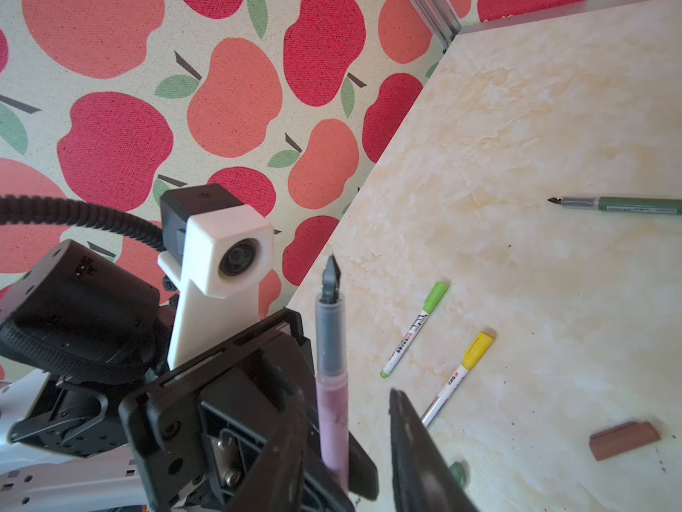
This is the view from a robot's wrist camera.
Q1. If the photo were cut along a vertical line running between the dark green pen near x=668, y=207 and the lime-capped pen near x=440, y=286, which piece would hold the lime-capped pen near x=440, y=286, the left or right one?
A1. Left.

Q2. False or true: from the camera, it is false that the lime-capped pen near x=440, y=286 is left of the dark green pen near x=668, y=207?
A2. False.

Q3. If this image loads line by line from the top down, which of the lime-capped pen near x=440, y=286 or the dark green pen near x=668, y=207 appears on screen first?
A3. The dark green pen.

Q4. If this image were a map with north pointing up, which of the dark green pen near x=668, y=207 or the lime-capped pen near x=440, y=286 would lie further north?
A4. The dark green pen.

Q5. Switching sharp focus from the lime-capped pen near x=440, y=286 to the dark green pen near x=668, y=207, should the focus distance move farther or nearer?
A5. Nearer.

